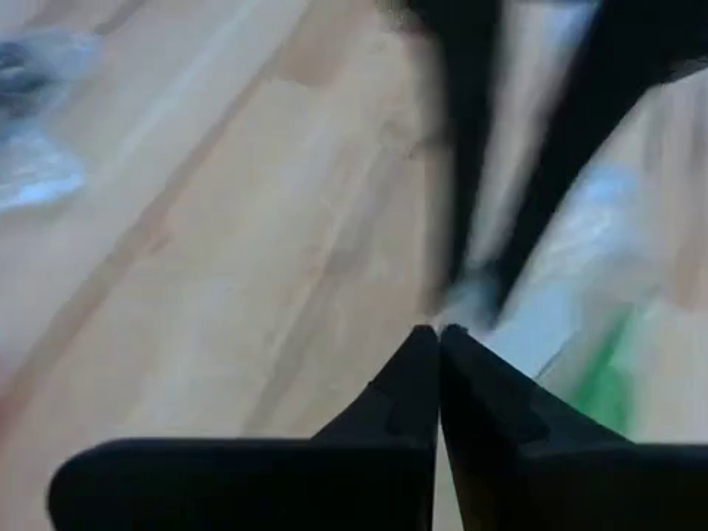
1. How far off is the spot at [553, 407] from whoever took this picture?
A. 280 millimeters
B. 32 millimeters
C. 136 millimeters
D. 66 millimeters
D.
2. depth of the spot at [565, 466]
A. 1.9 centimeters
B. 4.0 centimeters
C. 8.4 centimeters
B.
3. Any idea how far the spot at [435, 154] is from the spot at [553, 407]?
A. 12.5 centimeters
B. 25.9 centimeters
B.
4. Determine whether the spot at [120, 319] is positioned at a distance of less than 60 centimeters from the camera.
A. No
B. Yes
B.
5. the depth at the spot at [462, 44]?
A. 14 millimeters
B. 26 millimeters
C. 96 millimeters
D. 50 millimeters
C.
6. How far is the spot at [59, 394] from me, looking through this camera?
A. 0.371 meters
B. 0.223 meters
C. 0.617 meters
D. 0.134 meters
B.
